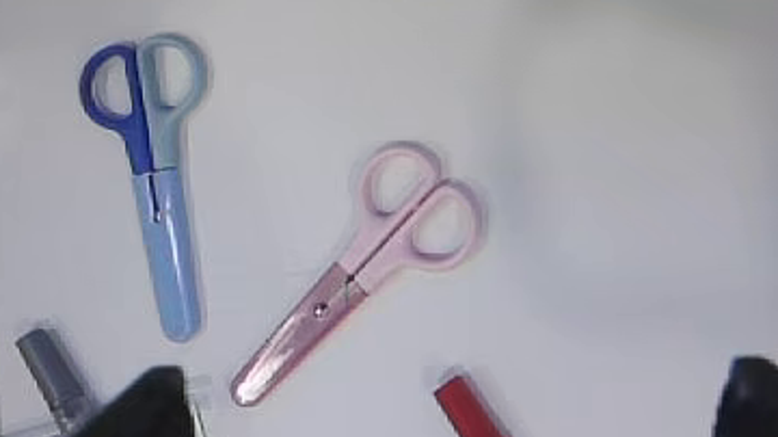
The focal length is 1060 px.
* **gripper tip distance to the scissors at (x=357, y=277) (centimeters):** 28.8
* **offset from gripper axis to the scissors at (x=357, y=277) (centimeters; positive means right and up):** [-3.0, -13.3]
